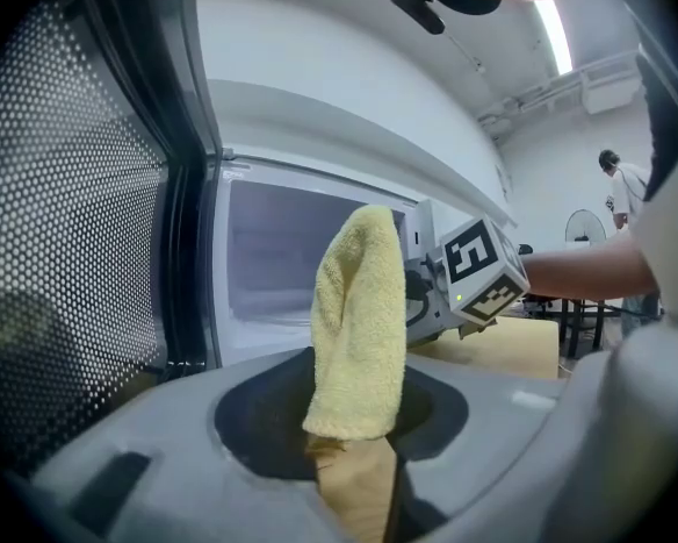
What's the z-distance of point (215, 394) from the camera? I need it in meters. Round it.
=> 0.05 meters
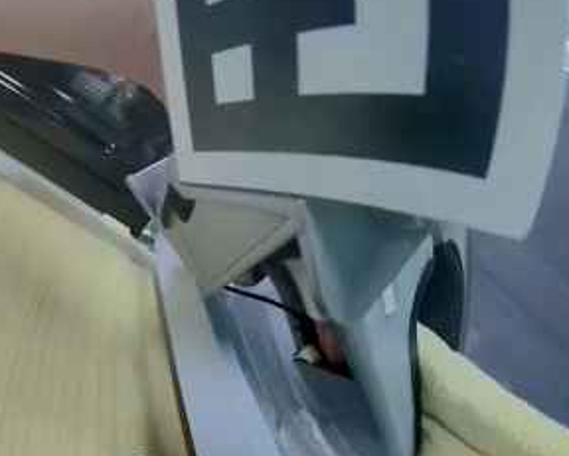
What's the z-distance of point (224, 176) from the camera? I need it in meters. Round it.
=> 0.07 meters
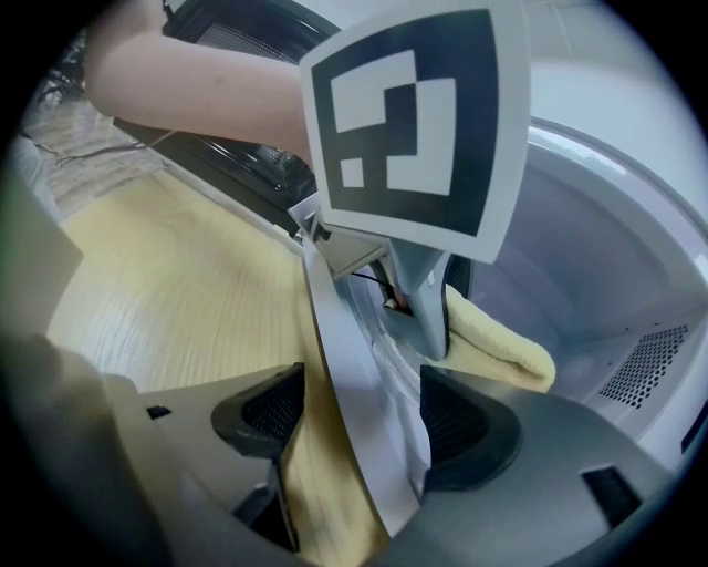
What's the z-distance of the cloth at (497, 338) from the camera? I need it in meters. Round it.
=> 0.10 meters
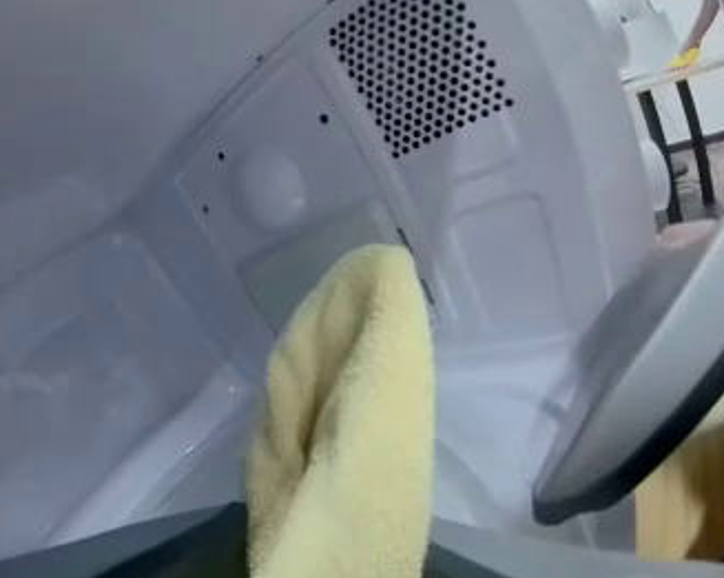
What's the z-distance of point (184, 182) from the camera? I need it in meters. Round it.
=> 0.18 meters
